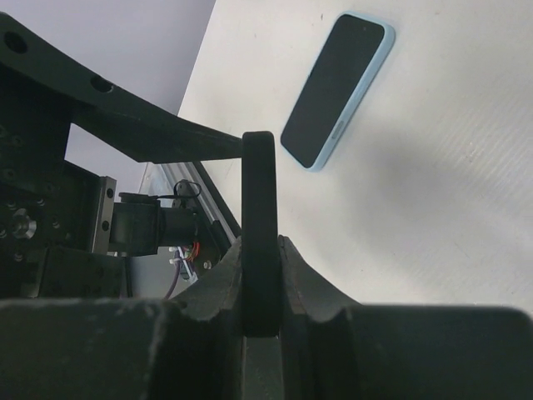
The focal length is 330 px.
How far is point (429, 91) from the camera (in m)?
0.251
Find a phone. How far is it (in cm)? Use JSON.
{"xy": [356, 49], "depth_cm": 29.6}
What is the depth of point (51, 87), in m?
0.130
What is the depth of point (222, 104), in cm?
51.5
